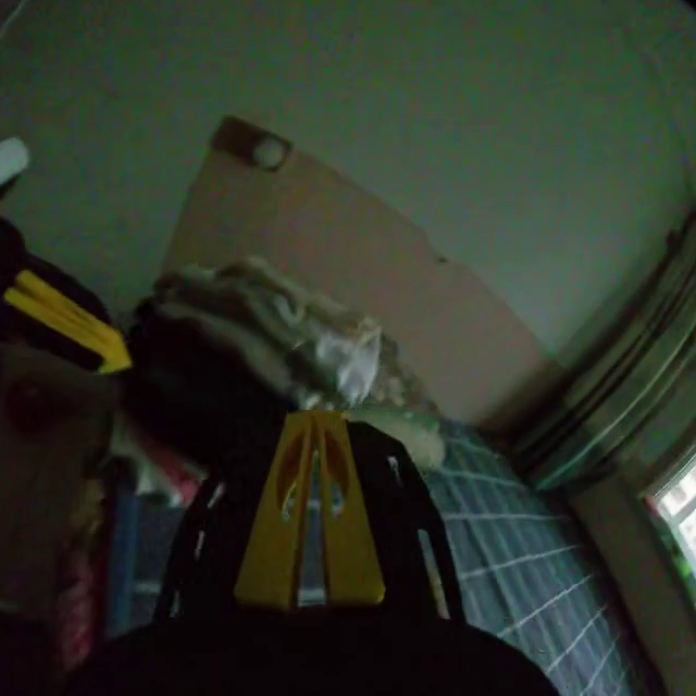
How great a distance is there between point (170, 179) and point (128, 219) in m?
0.155

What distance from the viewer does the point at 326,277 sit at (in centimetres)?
96.6

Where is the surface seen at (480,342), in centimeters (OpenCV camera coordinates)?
(56.2, -4.2, 125.5)

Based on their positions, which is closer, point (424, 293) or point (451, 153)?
point (451, 153)

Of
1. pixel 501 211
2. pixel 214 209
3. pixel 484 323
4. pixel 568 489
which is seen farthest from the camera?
pixel 568 489

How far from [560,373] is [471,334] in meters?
0.789

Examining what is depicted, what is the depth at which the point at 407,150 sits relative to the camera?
0.803 meters

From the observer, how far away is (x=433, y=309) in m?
1.116

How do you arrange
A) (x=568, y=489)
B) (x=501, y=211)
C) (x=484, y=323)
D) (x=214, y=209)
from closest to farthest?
1. (x=214, y=209)
2. (x=501, y=211)
3. (x=484, y=323)
4. (x=568, y=489)

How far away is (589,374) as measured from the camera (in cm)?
145.6

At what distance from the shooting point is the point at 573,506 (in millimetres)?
1422

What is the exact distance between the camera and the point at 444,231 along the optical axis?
962 mm

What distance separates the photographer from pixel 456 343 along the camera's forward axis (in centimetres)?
122.7

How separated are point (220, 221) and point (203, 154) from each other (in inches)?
7.54

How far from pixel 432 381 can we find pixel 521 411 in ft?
2.439

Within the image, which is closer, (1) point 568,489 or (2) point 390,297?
(2) point 390,297

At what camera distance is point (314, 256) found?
91.7 centimetres

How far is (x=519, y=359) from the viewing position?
1373 millimetres

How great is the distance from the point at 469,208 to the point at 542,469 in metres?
1.369

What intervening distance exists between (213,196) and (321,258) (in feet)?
1.176

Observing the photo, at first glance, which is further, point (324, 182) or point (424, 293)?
point (424, 293)

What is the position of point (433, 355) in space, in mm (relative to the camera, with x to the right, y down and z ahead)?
(348, 21, 1233)

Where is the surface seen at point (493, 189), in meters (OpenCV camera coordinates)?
(0.478, -0.544, 0.914)
